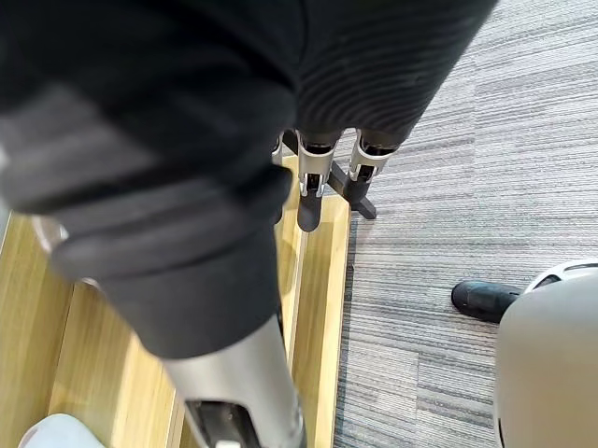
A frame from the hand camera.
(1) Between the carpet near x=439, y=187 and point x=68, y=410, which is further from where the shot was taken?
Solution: The carpet near x=439, y=187
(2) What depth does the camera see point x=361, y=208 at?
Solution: Around 55.0 centimeters
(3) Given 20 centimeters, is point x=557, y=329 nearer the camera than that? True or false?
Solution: True
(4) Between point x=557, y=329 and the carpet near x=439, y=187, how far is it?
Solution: Around 45.3 centimeters
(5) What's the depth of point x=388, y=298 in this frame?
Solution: Around 55.2 centimeters
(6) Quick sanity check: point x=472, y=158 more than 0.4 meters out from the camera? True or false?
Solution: True
